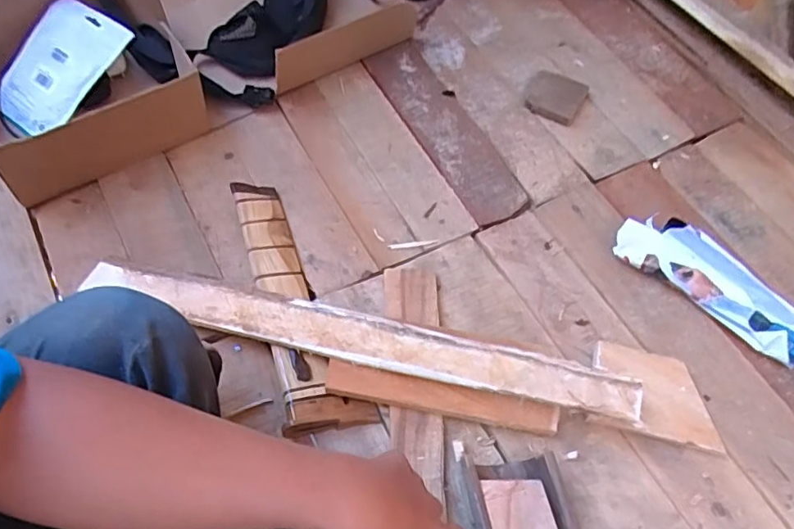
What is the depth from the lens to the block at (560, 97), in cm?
79.4
